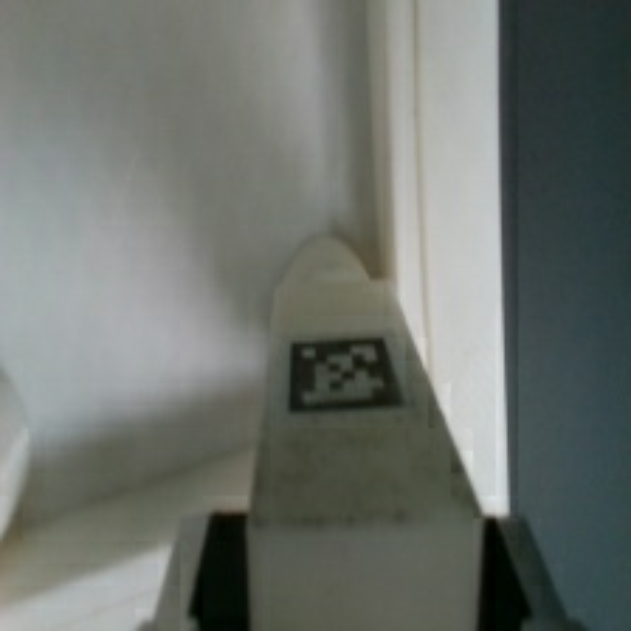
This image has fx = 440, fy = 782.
(1) Find the distance between the spot at pixel <361, 238> and the camera.
Solution: 14.0cm
(2) Camera distance of the spot at pixel <46, 66>?
Solution: 12.5cm
(3) From the camera, how far is the spot at pixel <142, 426>?
Solution: 14.3cm
